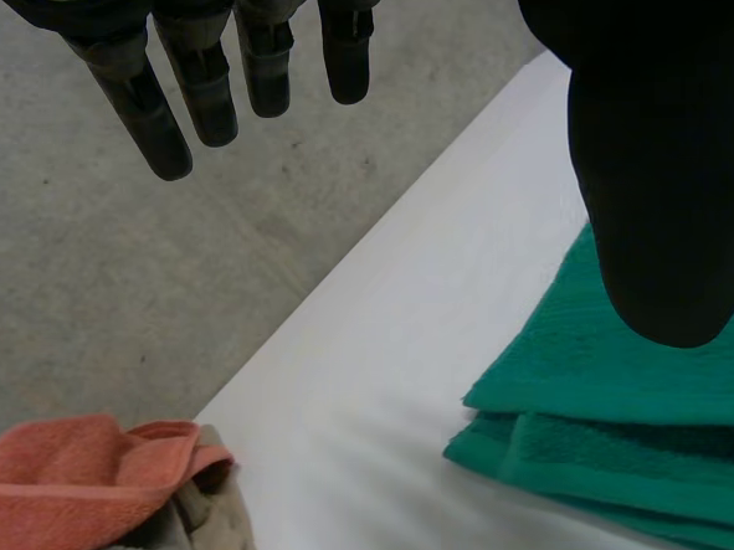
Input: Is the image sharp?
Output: No, it looks somewhat soft and grainy.
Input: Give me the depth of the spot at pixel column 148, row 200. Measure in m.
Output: 0.598
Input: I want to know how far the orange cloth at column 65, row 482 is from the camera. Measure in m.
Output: 0.324
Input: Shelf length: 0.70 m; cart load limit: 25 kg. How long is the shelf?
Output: The shelf is 0.70 m long.
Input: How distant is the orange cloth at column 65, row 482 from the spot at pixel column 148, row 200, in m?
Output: 0.365
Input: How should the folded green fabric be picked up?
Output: Grip all layers together, gently.
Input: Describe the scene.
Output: Black gripper fingers reach in from the top over a white surface with folded green cloth on the right. An orange cloth and a beige one sit at the lower left. A grey, speckled floor is visible beyond the edge of the white surface.
